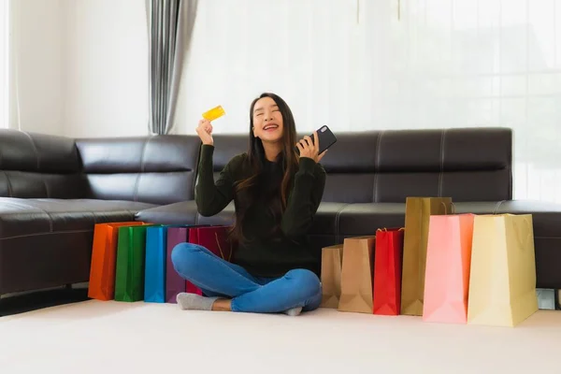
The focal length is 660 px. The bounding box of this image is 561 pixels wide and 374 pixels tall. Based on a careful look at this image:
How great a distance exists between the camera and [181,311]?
252 cm

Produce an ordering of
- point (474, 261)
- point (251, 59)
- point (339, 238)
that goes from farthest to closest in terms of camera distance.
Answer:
point (251, 59) > point (339, 238) > point (474, 261)

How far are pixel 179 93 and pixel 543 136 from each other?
2.22 meters

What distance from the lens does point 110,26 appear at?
4477 millimetres

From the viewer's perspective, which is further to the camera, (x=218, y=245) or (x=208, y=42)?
(x=208, y=42)

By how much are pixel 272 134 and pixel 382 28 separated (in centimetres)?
150

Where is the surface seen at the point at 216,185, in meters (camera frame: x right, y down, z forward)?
(-0.26, -0.01, 2.68)

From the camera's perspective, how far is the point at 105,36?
449 cm

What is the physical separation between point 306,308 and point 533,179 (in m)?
1.66

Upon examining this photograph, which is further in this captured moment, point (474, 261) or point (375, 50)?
point (375, 50)

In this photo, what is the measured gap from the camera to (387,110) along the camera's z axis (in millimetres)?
3762

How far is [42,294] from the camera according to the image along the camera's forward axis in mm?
3184

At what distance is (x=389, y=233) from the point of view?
244 centimetres

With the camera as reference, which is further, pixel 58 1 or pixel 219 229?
pixel 58 1

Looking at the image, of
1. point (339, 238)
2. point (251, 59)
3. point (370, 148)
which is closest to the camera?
point (339, 238)

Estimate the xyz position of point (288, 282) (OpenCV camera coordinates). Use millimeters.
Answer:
(29, 344, 2357)

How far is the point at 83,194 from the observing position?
3.88 m

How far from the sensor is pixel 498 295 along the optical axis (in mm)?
2205

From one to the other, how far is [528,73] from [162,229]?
6.92 ft

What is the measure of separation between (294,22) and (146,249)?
6.06 ft

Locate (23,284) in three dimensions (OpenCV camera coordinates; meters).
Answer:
(-0.99, 0.38, 2.53)

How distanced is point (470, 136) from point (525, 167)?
1.55 ft

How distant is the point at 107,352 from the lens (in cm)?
183
